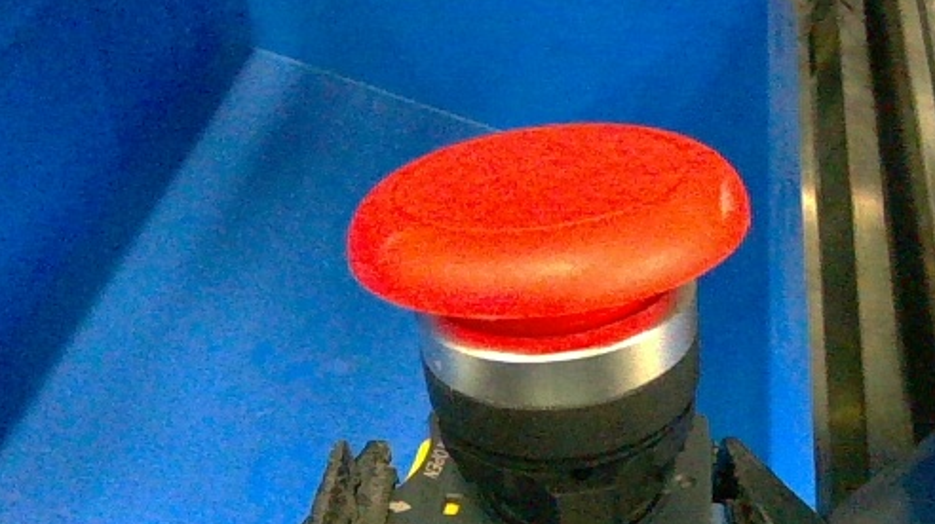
> The length of the red button is what?
A. 1.5 inches B. 0.8 inches C. 2.7 inches
A
> Depth to the red button, please.
A. 1.4 inches B. 0.7 inches C. 2.6 inches
C
